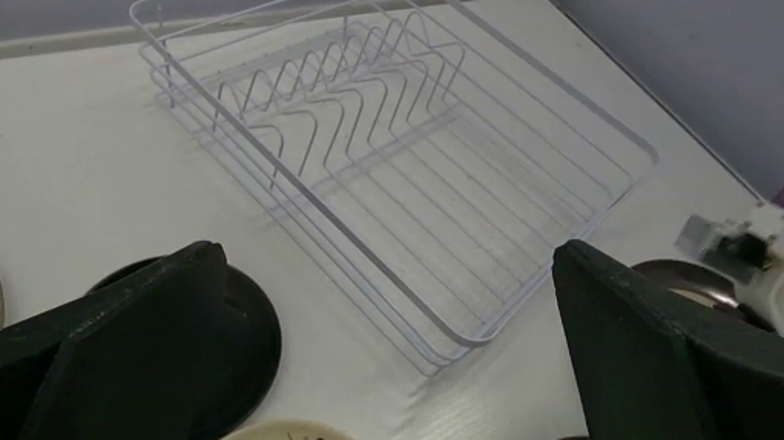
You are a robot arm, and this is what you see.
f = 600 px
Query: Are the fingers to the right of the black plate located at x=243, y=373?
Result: Yep.
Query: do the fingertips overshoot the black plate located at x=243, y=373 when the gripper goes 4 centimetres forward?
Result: Nope.
